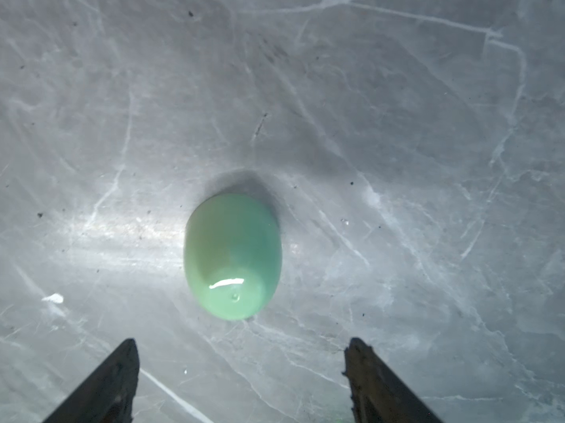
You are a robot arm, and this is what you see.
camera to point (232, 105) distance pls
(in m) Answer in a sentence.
Its depth is about 0.143 metres.
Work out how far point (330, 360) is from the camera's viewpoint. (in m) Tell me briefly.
0.218 metres.
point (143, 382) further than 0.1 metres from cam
yes
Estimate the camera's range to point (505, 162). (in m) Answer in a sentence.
Its depth is about 0.187 metres.
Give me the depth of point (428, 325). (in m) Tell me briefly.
Roughly 0.223 metres.
